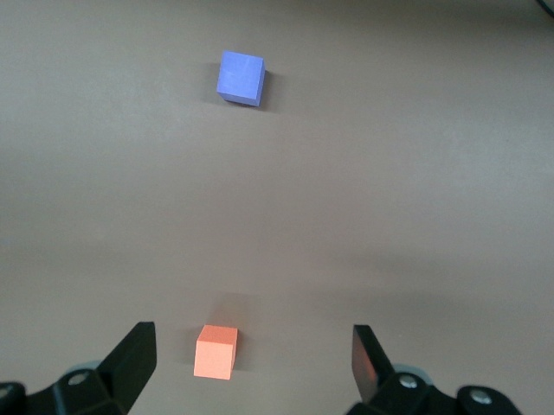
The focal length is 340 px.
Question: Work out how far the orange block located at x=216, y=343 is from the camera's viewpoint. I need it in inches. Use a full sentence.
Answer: In camera coordinates, the orange block located at x=216, y=343 has a depth of 21.7 inches.

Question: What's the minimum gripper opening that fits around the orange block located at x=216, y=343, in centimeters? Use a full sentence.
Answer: The width across the orange block located at x=216, y=343 works out to 6.6 centimeters.

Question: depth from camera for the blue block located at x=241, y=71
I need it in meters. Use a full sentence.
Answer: The blue block located at x=241, y=71 lies at roughly 0.491 meters from the camera.

